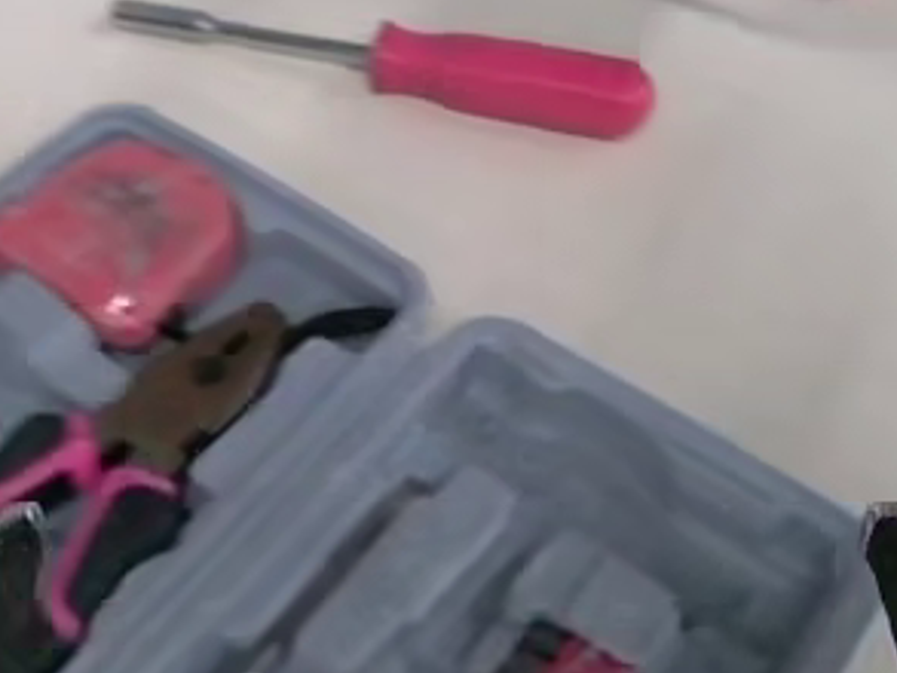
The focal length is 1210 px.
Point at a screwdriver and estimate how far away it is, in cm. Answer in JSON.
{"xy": [552, 87], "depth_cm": 37.0}
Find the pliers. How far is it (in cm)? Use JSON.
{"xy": [117, 454], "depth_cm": 29.1}
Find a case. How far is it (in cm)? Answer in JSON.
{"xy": [424, 497], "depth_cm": 28.7}
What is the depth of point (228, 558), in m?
0.272
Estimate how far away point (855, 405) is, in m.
0.328
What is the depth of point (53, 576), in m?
0.269
